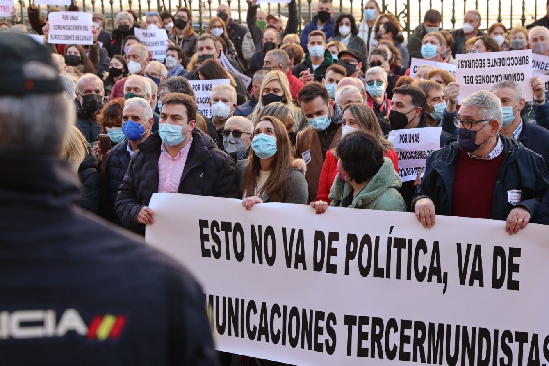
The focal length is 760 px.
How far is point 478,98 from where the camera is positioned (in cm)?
465

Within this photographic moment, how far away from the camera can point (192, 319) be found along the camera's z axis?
1.45 metres

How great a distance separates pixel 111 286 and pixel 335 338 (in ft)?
11.2

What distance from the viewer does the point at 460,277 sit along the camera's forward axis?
440 centimetres

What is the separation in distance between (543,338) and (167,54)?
8.31 metres

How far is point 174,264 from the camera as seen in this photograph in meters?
1.47

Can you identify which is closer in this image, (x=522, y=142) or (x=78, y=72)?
(x=522, y=142)

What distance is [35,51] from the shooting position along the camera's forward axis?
4.68 feet

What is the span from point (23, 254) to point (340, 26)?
1089 cm

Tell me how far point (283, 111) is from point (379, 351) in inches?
96.2

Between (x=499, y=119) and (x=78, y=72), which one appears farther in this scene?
(x=78, y=72)

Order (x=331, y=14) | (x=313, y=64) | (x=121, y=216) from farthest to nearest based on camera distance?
(x=331, y=14) > (x=313, y=64) > (x=121, y=216)

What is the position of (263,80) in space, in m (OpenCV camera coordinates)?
(-0.12, -1.05, 7.74)

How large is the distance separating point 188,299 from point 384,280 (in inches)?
127

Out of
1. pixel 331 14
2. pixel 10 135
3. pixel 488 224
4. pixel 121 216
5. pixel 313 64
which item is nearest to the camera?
pixel 10 135

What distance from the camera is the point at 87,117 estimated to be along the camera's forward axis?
25.3ft

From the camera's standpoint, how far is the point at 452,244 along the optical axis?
4.40 metres

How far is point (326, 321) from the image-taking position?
185 inches

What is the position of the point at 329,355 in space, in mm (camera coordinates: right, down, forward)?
(342, 1067, 4682)

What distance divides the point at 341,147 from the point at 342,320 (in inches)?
41.7

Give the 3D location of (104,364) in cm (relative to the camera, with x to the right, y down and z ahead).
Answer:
(-31, 33, 137)

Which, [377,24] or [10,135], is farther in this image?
[377,24]

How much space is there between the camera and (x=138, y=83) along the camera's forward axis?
24.6ft
